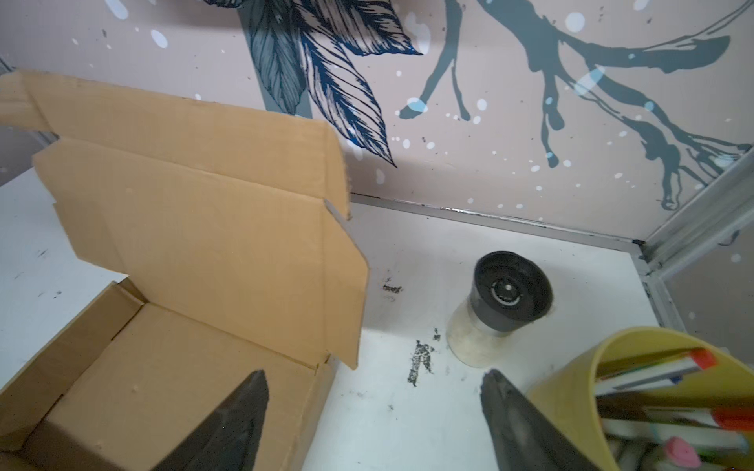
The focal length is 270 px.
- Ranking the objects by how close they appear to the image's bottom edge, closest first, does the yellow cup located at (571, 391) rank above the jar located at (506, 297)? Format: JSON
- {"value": "yes"}
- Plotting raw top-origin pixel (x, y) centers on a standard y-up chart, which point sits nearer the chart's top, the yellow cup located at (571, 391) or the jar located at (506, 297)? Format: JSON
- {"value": "the yellow cup"}
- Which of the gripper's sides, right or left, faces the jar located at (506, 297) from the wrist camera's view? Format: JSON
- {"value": "right"}
